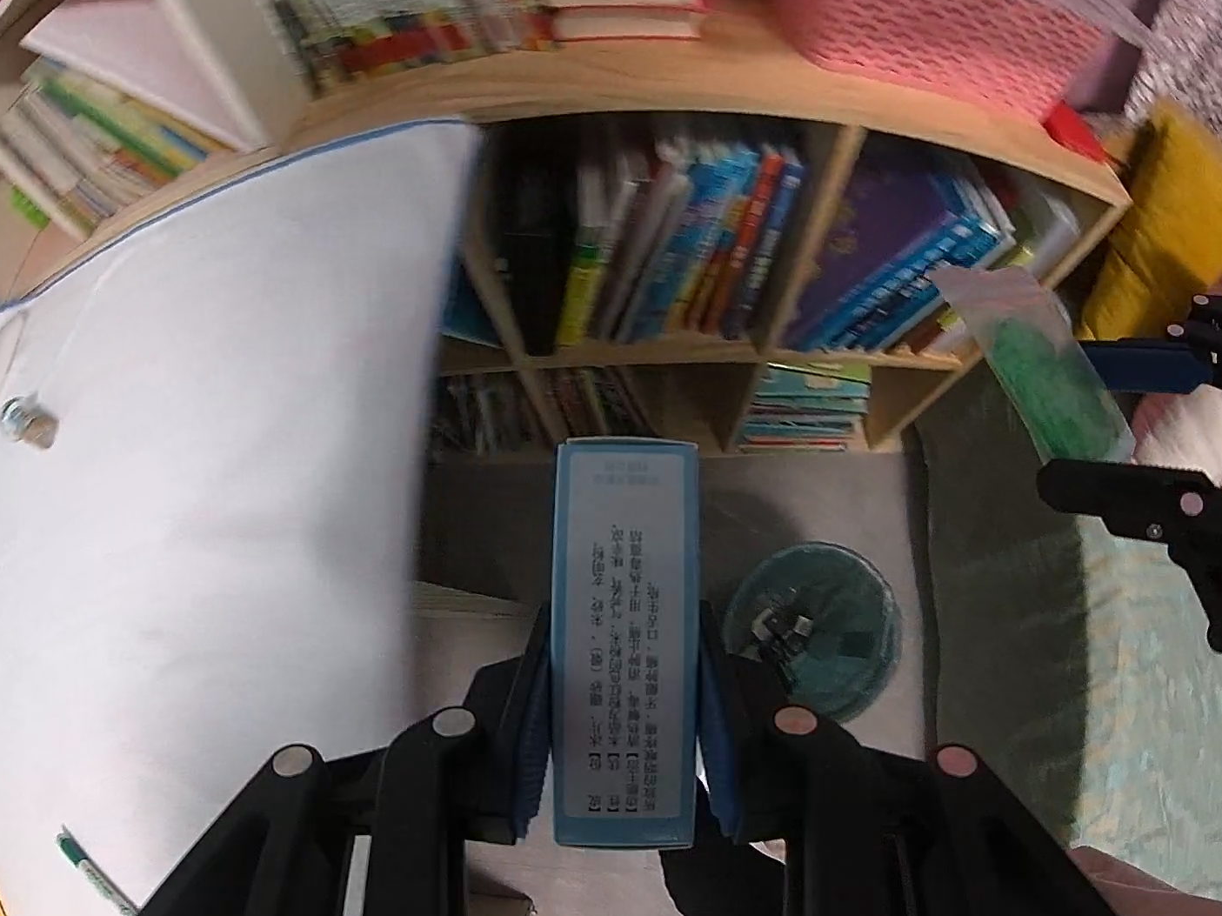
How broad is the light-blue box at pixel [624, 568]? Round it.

The real-world width of the light-blue box at pixel [624, 568] is close to 3 cm.

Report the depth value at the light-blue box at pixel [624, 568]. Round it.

From the viewpoint of this photo, the light-blue box at pixel [624, 568] is 10 cm away.

